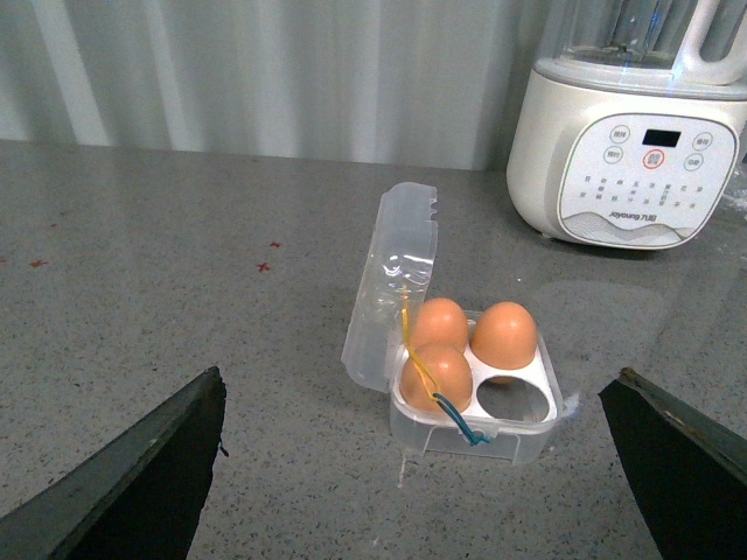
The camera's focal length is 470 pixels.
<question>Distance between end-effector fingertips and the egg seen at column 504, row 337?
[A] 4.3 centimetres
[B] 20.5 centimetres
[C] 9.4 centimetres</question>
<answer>[B]</answer>
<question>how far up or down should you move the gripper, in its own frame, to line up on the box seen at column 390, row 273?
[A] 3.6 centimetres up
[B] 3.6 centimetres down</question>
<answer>[B]</answer>
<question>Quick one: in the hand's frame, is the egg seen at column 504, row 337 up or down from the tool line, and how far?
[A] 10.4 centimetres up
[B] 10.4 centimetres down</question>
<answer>[B]</answer>
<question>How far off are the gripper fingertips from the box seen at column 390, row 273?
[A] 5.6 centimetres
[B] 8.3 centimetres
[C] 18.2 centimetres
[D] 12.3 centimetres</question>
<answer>[D]</answer>
